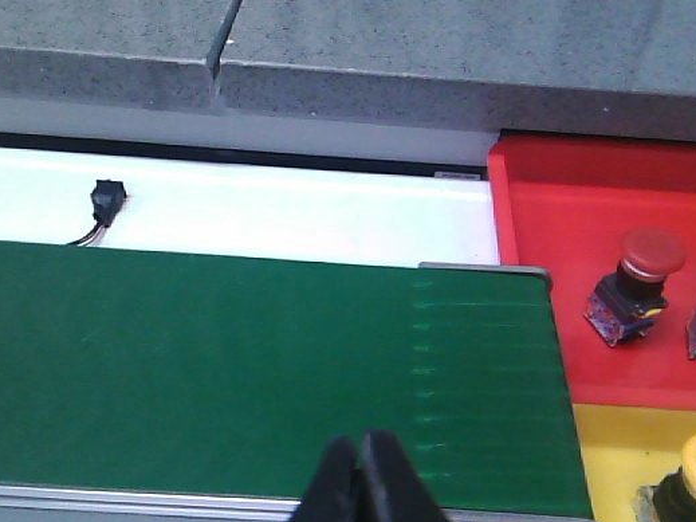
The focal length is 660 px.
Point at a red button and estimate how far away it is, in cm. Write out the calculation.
Location: (656, 251)
Opposite edges: (622, 252), (685, 252)
Apparent size = 685 - 622 = 63 px
True size ~ 3.6 cm
Depth = focal length * true size / apparent size = 660 * 3.6 / 63 = 37.7 cm
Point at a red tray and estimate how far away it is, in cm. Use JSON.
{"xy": [569, 195], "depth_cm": 54.2}
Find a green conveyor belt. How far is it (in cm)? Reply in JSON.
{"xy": [95, 368], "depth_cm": 33.6}
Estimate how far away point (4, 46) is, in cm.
48.3
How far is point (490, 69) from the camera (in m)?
0.488
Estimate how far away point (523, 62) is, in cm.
49.6
